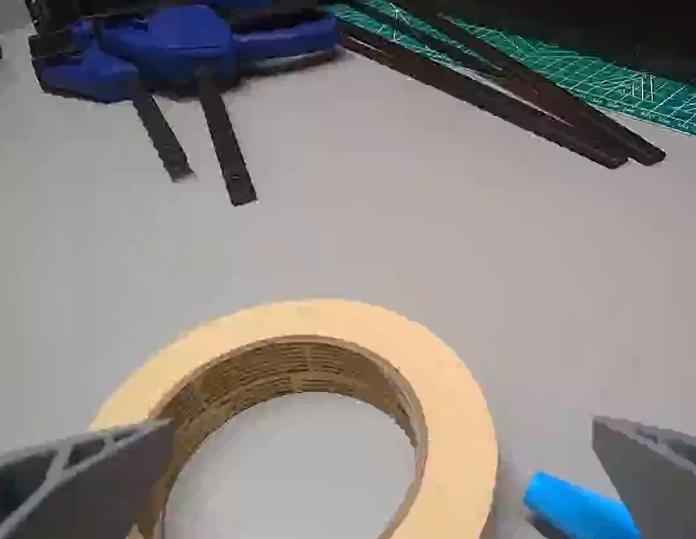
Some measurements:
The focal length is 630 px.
[INFO] the spot at (389, 188) farther than the spot at (521, 530) by: 13.6 cm
[INFO] deeper of the spot at (473, 502) and the spot at (121, 58): the spot at (121, 58)
[INFO] measured depth of the spot at (366, 250): 26.2 cm
[INFO] lens-to-spot at (321, 148) distance: 33.6 cm
[INFO] estimated depth of the spot at (64, 254): 30.0 cm
